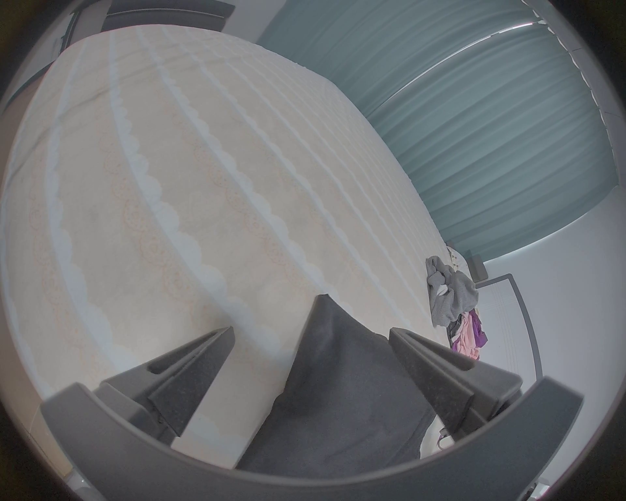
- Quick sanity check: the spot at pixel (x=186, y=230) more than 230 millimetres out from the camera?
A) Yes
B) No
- B
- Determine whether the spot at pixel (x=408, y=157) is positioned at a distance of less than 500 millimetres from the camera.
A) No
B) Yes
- A
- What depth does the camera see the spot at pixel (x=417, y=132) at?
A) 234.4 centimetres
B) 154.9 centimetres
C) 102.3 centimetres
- C
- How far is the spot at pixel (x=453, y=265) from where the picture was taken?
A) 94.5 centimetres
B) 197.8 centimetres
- A
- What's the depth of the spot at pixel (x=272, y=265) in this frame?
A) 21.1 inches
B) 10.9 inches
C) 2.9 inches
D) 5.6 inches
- D
